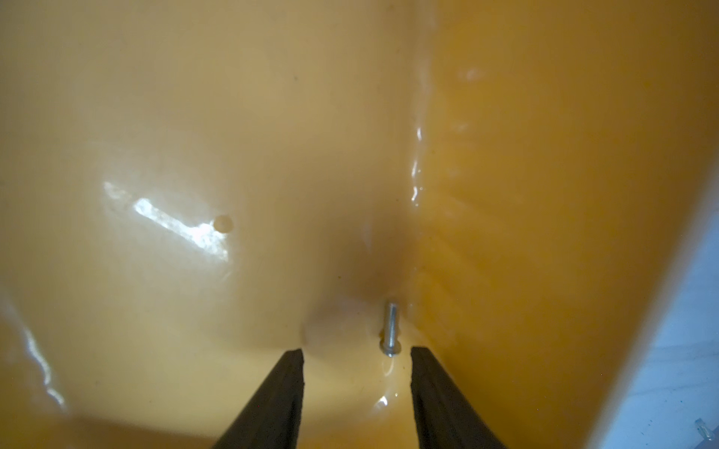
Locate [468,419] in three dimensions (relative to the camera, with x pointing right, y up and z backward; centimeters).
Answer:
(2.8, -4.5, -6.2)

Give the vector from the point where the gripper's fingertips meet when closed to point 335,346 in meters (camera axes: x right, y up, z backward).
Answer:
(-0.009, -0.001, -0.017)

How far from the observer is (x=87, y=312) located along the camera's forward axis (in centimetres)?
8.4

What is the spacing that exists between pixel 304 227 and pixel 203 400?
0.272 feet

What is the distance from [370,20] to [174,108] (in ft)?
0.202

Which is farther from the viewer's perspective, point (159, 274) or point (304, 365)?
point (304, 365)

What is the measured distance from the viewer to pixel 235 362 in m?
0.103

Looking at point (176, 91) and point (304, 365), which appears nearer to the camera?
point (176, 91)

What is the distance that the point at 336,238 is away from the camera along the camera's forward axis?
9.5cm

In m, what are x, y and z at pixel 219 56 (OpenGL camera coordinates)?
(-0.038, 0.043, -0.070)

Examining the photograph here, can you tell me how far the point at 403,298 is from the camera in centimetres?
10.7

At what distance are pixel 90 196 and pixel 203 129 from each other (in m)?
0.038

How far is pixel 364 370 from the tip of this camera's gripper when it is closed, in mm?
29

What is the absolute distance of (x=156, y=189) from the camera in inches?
3.03

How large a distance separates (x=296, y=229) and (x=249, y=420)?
52 mm

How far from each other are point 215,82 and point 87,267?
68 mm

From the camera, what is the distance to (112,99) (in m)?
0.068

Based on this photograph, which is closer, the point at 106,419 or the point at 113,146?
the point at 113,146

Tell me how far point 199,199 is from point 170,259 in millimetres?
22

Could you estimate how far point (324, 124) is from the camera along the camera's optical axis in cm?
8.2

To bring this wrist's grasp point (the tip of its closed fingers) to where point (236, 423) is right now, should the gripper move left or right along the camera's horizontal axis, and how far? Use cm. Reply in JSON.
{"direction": "left", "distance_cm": 3.0}

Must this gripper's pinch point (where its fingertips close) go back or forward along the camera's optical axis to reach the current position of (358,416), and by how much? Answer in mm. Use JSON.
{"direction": "forward", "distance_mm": 29}

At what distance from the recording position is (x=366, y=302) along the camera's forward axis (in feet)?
0.351

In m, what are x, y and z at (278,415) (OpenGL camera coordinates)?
(-0.021, -0.050, -0.069)

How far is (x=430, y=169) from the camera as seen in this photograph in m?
0.088
